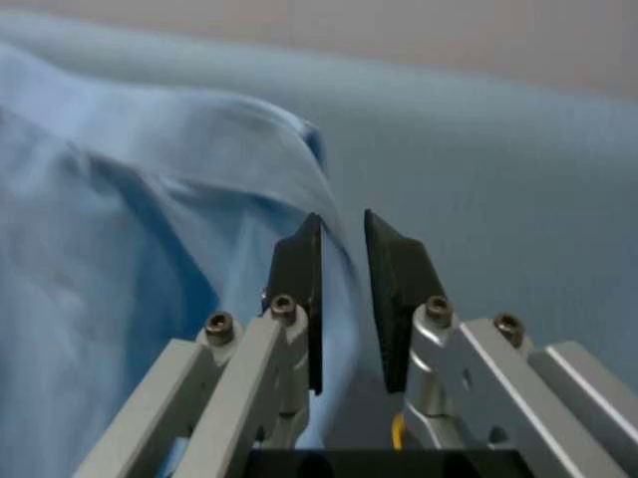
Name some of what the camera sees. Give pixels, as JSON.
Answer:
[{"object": "shirt", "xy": [151, 200]}]

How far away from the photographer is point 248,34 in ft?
2.062
